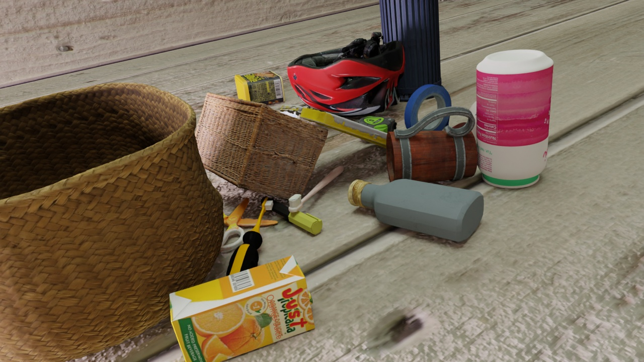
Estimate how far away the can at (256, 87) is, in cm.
120.3
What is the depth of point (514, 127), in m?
0.56
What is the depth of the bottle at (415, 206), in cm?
56.3
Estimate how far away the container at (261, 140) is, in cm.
68.6
